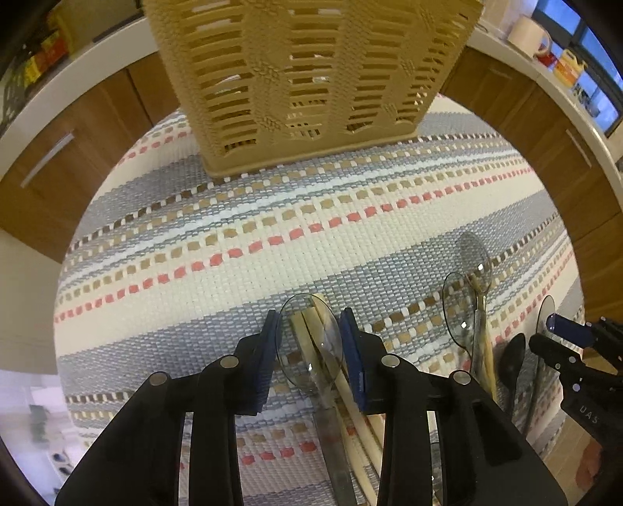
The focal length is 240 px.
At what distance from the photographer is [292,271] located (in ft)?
0.46

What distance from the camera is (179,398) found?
62 mm

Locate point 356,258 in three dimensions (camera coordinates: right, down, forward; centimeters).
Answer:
(2.7, 0.0, 14.5)

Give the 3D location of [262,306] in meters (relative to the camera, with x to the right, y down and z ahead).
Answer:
(-0.028, 0.028, 0.133)

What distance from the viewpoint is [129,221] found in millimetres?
142

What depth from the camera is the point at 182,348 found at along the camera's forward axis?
12.1 centimetres

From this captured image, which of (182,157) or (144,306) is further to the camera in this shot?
(182,157)

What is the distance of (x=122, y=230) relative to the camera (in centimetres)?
13.9

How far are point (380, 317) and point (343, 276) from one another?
0.03m

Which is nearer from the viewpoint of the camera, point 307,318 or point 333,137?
point 307,318

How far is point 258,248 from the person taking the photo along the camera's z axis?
142 millimetres

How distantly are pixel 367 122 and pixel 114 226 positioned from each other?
20.8 centimetres

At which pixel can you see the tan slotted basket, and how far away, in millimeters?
(312, 78), 101 millimeters

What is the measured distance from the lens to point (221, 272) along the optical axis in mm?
137

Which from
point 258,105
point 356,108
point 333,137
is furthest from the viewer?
point 333,137

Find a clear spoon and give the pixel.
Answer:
[312,343]

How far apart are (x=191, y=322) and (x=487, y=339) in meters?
0.20

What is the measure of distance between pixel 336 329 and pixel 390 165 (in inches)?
5.06

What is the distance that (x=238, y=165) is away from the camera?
15.3 centimetres
